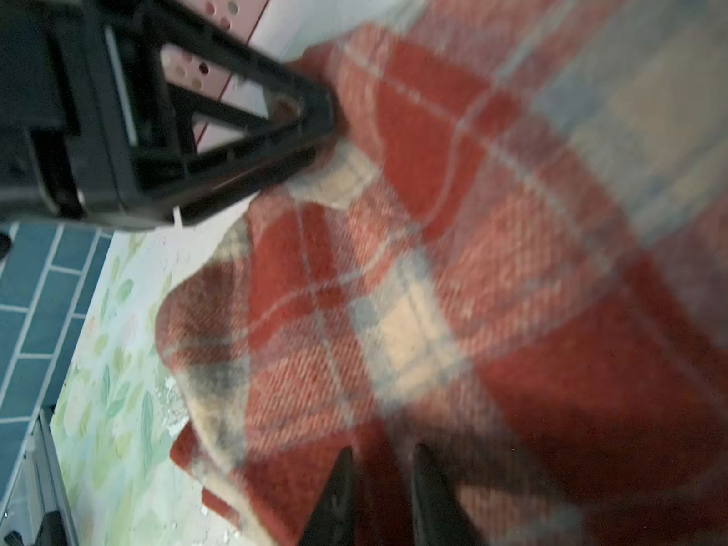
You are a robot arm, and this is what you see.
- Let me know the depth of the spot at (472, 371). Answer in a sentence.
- The spot at (472, 371) is at a depth of 3.3 in.
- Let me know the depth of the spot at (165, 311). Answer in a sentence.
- The spot at (165, 311) is at a depth of 5.7 in.
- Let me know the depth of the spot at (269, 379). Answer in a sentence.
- The spot at (269, 379) is at a depth of 4.8 in.
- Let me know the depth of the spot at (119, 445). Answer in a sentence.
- The spot at (119, 445) is at a depth of 11.7 in.
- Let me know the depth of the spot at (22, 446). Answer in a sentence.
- The spot at (22, 446) is at a depth of 19.2 in.
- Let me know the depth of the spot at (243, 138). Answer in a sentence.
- The spot at (243, 138) is at a depth of 4.4 in.
